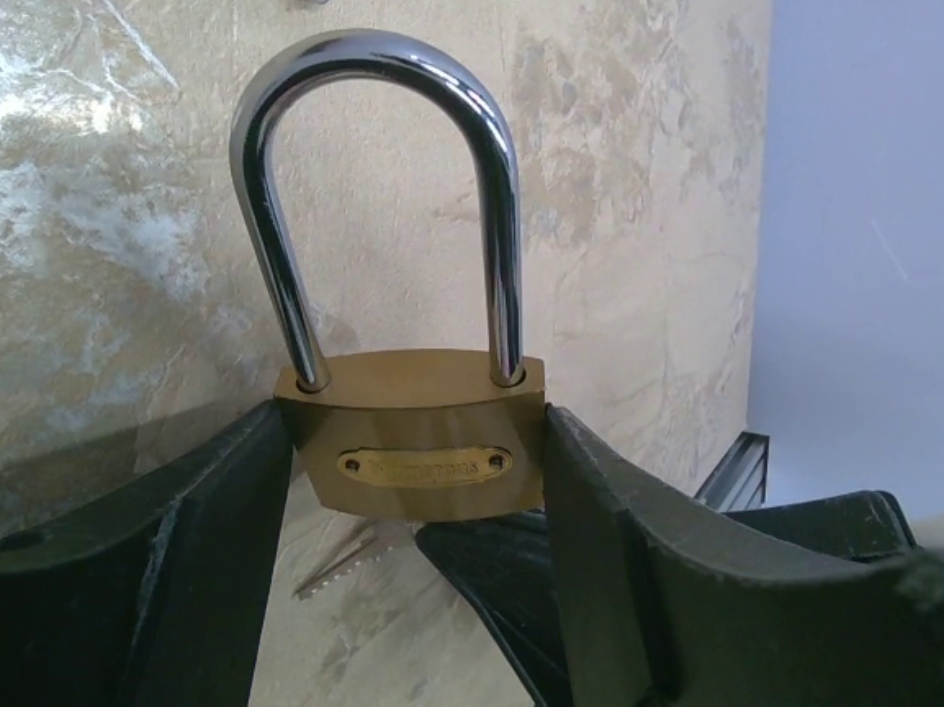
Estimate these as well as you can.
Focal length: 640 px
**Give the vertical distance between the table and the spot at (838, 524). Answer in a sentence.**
Measured up from the table, the spot at (838, 524) is at 116 millimeters.

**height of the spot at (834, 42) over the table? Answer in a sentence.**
Relative to the table, the height of the spot at (834, 42) is 40 millimeters.

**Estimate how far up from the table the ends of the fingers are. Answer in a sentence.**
The fingertips are 37 millimeters off the table.

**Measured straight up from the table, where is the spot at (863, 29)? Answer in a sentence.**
Relative to the table, the height of the spot at (863, 29) is 60 millimeters.

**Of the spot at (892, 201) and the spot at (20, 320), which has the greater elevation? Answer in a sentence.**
The one that's higher is the spot at (892, 201).

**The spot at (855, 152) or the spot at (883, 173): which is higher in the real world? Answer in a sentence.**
Of the spot at (855, 152) and the spot at (883, 173), the spot at (883, 173) is higher.

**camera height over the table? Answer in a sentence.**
The camera is 130 millimeters above the table.

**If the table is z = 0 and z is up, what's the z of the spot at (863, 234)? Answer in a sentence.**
Measured up from the table, the spot at (863, 234) is at 74 millimeters.

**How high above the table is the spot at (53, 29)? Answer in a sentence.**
Measured up from the table, the spot at (53, 29) is at 0 millimeters.

